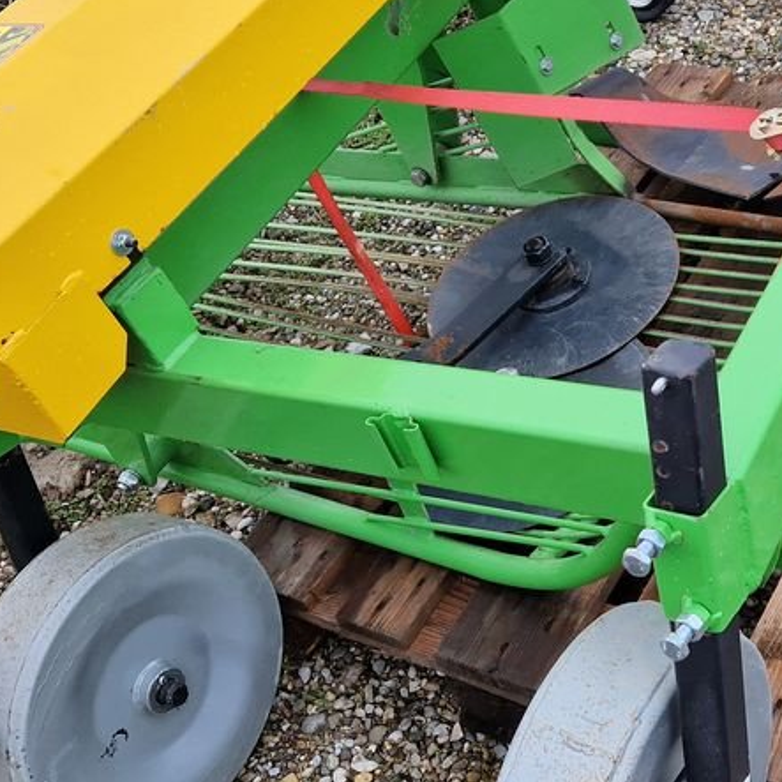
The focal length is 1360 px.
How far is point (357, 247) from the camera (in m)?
2.896
